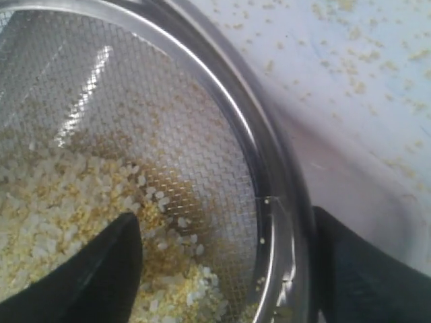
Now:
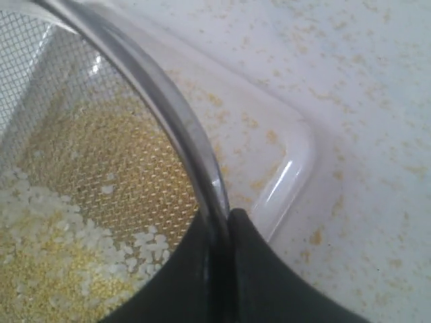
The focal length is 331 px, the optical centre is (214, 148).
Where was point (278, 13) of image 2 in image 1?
[327, 24]
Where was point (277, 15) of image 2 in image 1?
[326, 26]
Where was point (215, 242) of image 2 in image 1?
on the gripper
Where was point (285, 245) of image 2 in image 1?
out of view
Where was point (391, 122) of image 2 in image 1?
out of view
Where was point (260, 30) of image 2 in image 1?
[295, 48]
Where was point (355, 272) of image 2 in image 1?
out of view
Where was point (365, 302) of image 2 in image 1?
out of view
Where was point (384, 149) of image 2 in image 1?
out of view
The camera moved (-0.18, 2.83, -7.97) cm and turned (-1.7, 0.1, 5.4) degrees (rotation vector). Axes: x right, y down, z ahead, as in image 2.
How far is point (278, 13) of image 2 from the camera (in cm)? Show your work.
In image 1: (327, 24)
Lens distortion: small
Corrected for the turn = (327, 24) rotated by (1.7, -0.1, -5.4) degrees = (315, 3)
Shift in x = 315 - 278 = 37 px
Pixels from centre = 315 - 214 = 101 px
Depth = (focal length * move right - pixels from centre * move ahead) / shift = (331 * (-0.18) - 101 * (-7.97)) / 37 = (-59.58 - (-804.97)) / 37 = 745.39 / 37 = 20.1 cm
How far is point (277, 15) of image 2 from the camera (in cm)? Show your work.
In image 1: (326, 26)
Lens distortion: small
Corrected for the turn = (326, 26) rotated by (1.7, -0.1, -5.4) degrees = (314, 5)
Shift in x = 314 - 277 = 37 px
Pixels from centre = 314 - 214 = 100 px
Depth = (focal length * move right - pixels from centre * move ahead) / shift = (331 * (-0.18) - 100 * (-7.97)) / 37 = (-59.58 - (-797)) / 37 = 737.42 / 37 = 19.9 cm
